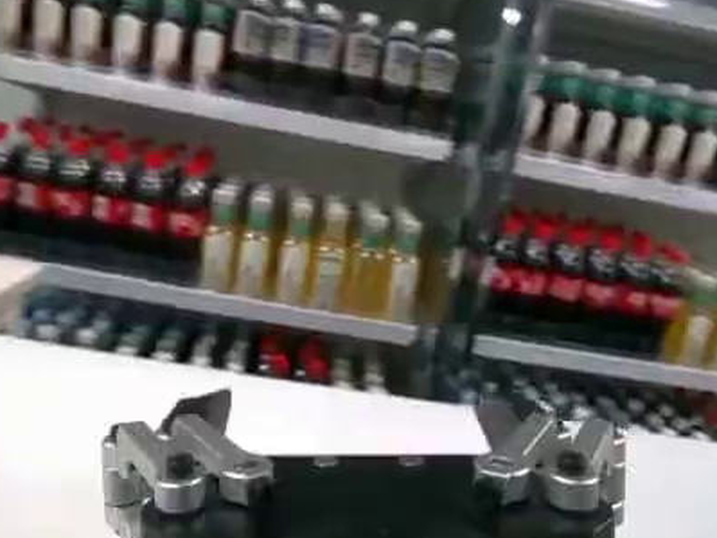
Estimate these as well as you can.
Guess how far the point at x=216, y=294 is from the lens.
=> It's roughly 110 cm from the lens.
Could you check if the point at x=51, y=396 is closer to the camera than 62 cm? Yes or no?
=> yes
Looking from the camera, how much further away is the point at x=640, y=215 than the point at x=166, y=299?
=> Estimated 44 cm.
Tell which is farther away: the point at x=477, y=63 or the point at x=351, y=360.
=> The point at x=351, y=360, it's more distant.
what is distance of the point at x=522, y=373 to the camera
=> The depth is 142 cm.
